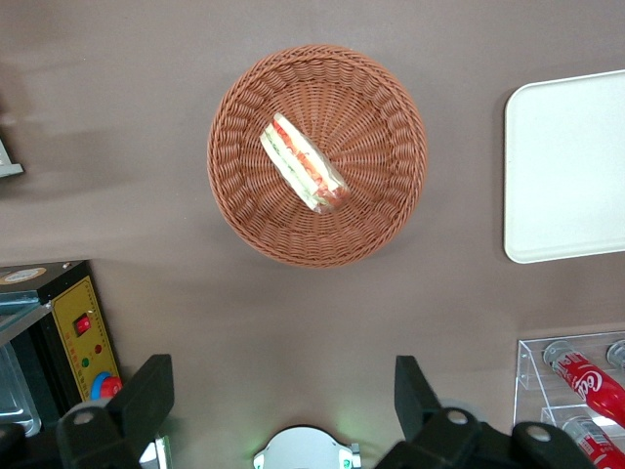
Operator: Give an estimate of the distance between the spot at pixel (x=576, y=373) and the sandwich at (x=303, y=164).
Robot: About 50.8 cm apart.
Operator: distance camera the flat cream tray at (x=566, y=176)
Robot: The flat cream tray at (x=566, y=176) sits about 55.8 cm away.
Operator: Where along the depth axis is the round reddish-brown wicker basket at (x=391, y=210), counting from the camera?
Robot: Roughly 54.0 cm from the viewpoint.
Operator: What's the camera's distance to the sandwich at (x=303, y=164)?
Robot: Somewhere near 46.3 cm.
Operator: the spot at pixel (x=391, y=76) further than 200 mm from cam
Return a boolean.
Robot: true
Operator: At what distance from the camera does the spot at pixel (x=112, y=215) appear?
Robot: 58.4 cm, roughly.
